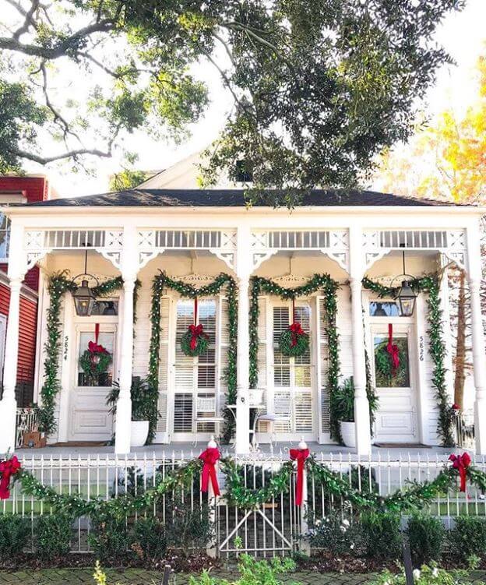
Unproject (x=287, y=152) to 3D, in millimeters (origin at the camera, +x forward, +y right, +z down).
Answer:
(8883, 738, -2352)

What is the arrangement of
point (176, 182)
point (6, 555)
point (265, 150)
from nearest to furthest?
point (6, 555), point (265, 150), point (176, 182)

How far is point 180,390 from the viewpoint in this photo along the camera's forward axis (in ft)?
34.6

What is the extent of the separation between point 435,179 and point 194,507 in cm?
1714

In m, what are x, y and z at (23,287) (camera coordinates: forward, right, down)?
(10.86, -4.50, -0.10)

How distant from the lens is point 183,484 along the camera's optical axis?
580 cm

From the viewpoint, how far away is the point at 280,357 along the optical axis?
10711 mm

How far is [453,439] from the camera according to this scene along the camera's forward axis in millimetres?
9945

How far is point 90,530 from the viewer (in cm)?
588

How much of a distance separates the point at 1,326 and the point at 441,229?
877 cm

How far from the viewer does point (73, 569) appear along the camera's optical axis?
17.7ft

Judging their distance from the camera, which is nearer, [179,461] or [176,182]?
[179,461]

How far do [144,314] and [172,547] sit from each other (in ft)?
18.7

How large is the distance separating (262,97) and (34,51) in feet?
15.4

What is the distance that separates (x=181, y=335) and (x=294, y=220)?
141 inches

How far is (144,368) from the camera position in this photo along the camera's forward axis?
10.5 metres

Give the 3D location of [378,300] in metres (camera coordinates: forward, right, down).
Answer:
(10.84, 2.78, 0.16)

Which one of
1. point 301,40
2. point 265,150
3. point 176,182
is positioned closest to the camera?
point 301,40

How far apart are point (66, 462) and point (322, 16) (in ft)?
21.7

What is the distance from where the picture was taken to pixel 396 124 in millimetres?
7598

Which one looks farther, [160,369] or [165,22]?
[160,369]

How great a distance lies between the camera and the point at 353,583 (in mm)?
5082

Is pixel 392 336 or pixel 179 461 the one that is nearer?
pixel 179 461
